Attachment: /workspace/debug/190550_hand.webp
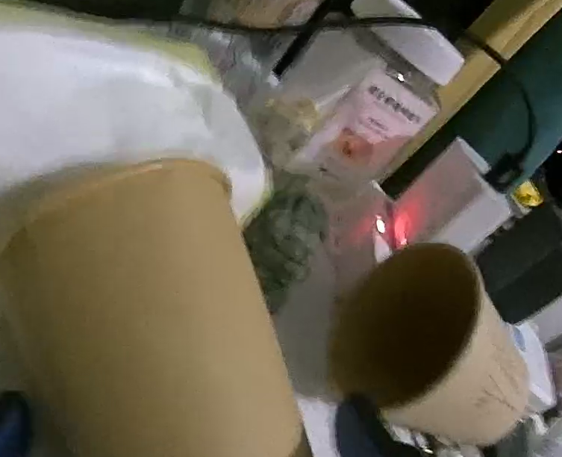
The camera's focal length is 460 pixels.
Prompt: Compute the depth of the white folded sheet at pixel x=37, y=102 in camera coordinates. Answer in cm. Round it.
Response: 11 cm

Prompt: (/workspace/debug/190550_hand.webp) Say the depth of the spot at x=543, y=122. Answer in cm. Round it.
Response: 67 cm

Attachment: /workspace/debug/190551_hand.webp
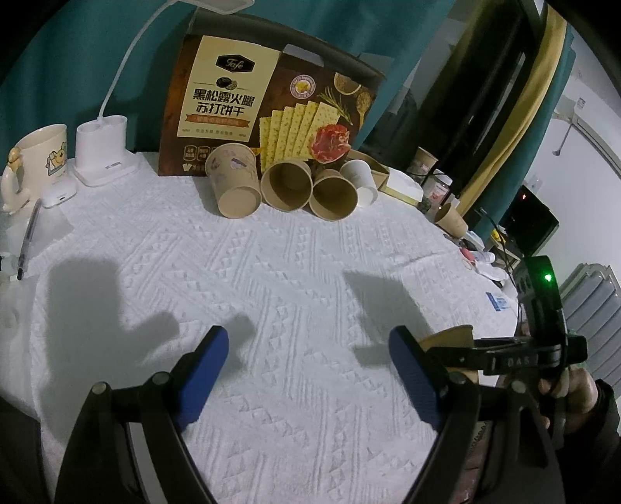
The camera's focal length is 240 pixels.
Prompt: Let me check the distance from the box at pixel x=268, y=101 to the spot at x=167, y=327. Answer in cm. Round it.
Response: 32 cm

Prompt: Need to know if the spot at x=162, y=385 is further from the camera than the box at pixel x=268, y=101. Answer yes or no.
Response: no

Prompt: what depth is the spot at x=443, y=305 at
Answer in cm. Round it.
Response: 34 cm

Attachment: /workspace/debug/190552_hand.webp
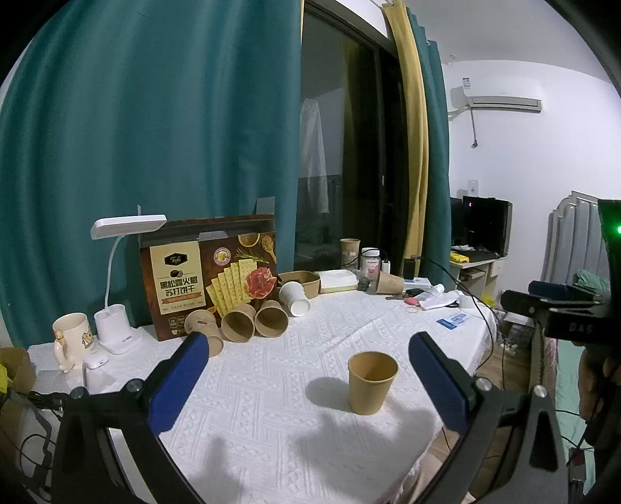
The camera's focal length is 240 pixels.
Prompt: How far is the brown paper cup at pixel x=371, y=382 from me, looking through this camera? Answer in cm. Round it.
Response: 27 cm

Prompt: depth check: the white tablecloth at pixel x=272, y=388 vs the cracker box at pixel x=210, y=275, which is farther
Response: the cracker box

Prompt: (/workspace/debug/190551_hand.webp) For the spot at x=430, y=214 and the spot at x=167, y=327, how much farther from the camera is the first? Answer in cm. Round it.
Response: 46 cm

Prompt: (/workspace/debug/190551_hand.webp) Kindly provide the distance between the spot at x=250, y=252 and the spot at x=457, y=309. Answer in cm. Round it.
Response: 35 cm

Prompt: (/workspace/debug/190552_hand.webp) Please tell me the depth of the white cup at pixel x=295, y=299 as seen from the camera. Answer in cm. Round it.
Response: 61 cm

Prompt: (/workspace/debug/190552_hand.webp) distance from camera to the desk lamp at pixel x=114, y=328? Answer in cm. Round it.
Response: 39 cm

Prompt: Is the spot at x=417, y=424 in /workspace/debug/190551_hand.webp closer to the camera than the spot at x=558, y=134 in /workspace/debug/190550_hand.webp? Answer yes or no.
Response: yes

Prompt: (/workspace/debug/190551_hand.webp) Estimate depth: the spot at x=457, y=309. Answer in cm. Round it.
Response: 35 cm

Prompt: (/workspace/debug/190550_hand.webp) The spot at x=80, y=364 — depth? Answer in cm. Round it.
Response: 8 cm

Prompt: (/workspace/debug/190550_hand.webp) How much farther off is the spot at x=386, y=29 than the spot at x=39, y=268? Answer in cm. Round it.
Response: 14 cm

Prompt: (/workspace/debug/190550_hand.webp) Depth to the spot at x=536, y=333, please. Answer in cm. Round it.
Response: 31 cm

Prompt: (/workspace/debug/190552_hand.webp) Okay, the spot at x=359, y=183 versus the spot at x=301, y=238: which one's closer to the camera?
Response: the spot at x=359, y=183

